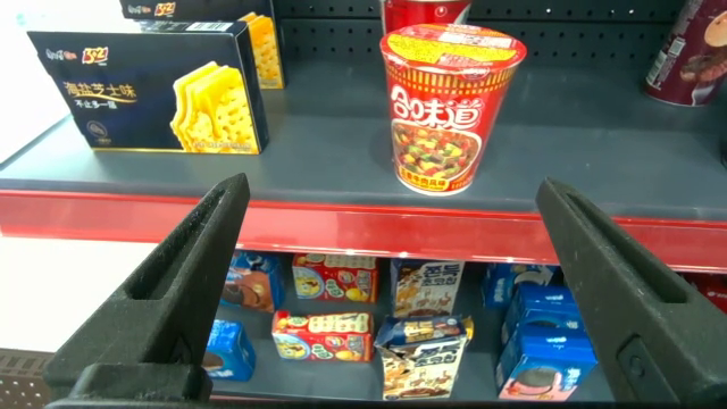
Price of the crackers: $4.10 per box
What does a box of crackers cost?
$4.10 per box
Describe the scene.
A gripper with two dark fingers faces store-style shelves stocked with packaged food. The upper shelf has a red instant noodle container, dark cracker boxes and some cans. Below its red front edge, a lower shelf holds blue, red and brown-and-white snack packages.
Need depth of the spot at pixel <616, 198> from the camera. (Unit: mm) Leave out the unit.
286
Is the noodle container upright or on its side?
It is standing upright.
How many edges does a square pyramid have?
A square pyramid has eight edges.
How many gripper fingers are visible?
Two gripper fingers are visible.
